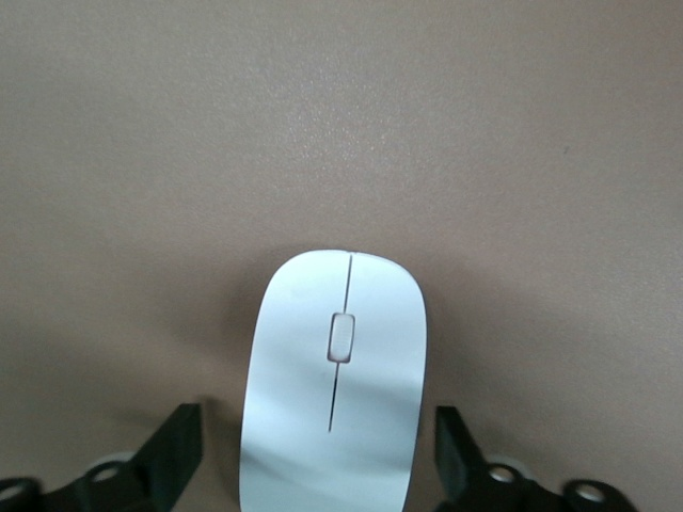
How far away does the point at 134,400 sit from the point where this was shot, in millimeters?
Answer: 161 millimeters
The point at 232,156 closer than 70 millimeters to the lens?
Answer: no
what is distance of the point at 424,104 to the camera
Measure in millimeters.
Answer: 146 millimeters
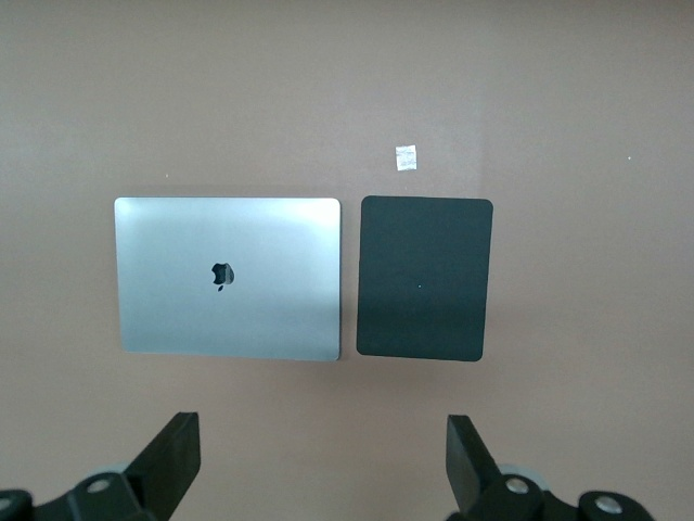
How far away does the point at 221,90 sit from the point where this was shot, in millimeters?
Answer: 534 millimeters
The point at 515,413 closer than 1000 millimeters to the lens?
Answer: yes
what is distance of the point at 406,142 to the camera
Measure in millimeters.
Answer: 520 millimeters
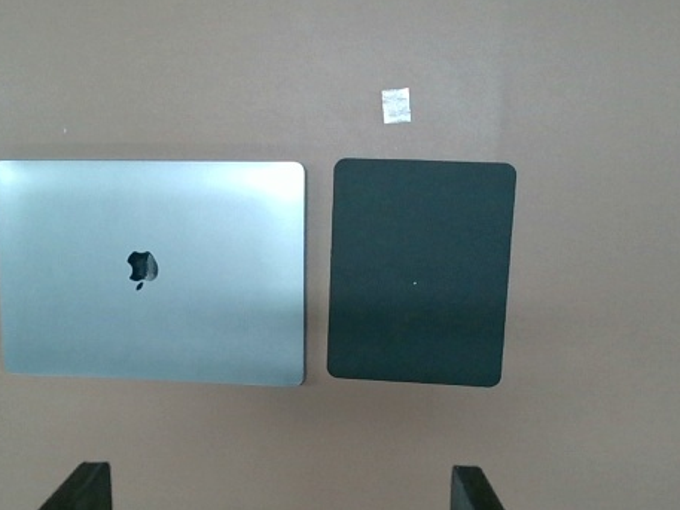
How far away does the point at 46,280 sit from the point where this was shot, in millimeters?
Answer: 547 millimeters
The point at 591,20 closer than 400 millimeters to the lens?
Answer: no
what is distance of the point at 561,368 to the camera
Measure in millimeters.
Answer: 538 millimeters
